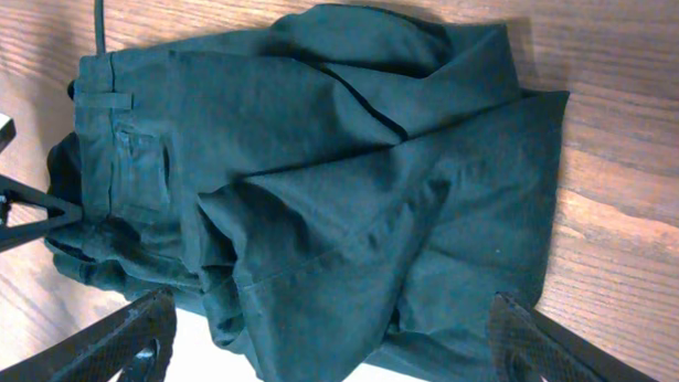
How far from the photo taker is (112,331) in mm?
69

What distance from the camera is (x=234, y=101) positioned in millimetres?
267

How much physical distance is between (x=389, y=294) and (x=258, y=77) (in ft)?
0.588

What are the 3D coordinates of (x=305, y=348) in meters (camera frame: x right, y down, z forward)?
(-0.023, 0.104, 0.237)

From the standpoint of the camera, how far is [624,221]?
21.0 cm

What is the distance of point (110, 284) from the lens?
338mm

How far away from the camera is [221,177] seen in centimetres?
26.7

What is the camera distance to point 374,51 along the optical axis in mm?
246

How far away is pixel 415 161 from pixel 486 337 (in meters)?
0.147

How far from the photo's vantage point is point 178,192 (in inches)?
12.57

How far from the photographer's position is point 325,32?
0.259 m

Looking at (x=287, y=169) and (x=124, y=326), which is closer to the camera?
(x=124, y=326)

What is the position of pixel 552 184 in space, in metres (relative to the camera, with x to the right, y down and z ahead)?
(0.128, -0.004, 0.217)

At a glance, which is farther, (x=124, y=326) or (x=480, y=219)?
(x=480, y=219)

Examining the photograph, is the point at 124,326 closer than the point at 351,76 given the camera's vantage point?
Yes

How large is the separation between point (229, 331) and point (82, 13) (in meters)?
0.387

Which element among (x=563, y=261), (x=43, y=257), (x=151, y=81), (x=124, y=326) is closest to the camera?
(x=124, y=326)

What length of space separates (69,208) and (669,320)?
0.475 metres

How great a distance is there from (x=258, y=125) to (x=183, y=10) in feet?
0.553

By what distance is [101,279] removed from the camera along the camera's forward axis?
1.112 ft

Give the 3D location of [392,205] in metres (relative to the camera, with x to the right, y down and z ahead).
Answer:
(0.034, 0.009, 0.231)

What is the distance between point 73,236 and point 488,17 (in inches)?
15.82

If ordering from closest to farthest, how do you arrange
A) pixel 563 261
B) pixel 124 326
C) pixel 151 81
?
pixel 124 326 < pixel 563 261 < pixel 151 81
